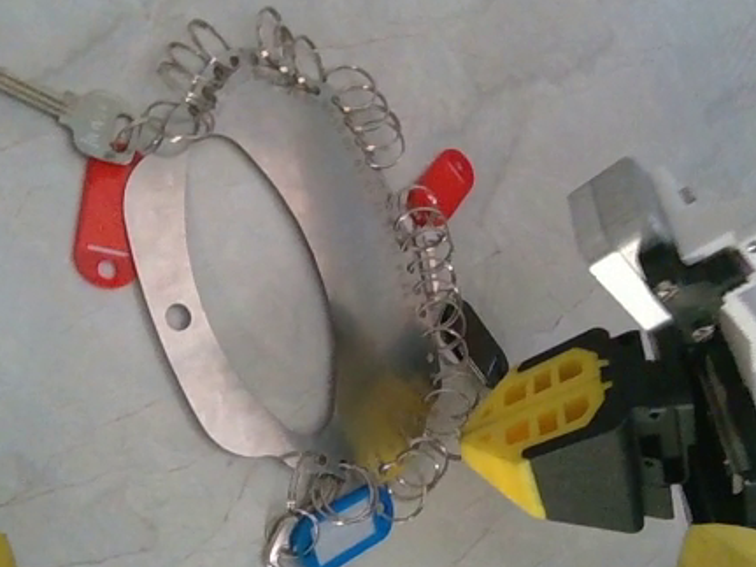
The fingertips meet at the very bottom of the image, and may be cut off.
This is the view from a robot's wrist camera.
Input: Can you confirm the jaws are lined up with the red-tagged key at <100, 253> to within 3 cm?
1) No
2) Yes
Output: 1
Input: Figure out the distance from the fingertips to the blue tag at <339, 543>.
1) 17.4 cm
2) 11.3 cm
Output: 1
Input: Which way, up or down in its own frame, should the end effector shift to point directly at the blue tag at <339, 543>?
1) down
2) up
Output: 1
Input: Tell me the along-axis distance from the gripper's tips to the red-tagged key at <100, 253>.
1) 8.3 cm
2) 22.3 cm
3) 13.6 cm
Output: 3
